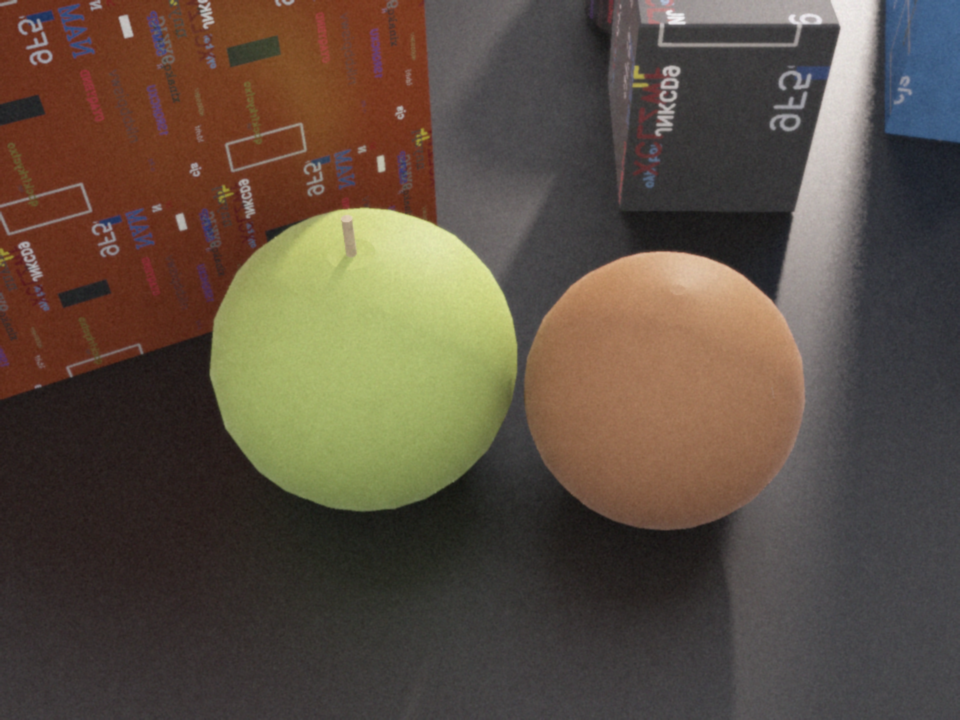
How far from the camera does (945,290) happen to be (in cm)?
33.0

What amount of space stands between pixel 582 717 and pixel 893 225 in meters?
0.202

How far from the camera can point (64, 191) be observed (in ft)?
0.886

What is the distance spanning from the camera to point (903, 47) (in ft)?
1.240

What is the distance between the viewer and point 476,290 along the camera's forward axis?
248 mm

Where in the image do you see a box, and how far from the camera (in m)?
[717, 101], 0.326 m

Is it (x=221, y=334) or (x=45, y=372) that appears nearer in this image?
(x=221, y=334)

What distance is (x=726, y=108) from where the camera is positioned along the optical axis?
1.075 feet

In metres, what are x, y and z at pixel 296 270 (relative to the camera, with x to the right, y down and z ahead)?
(-0.041, -0.020, 0.240)

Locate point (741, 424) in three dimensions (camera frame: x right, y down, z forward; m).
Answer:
(0.056, 0.014, 0.229)

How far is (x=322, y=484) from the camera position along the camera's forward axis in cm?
24.4

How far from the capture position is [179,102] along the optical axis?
10.53 inches

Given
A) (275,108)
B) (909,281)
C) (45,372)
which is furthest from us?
(909,281)

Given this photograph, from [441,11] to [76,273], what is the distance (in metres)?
0.224

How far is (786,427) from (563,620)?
0.070m

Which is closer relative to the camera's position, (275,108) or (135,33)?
(135,33)

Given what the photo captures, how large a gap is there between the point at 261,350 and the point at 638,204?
165 mm

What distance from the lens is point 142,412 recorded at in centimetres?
30.2
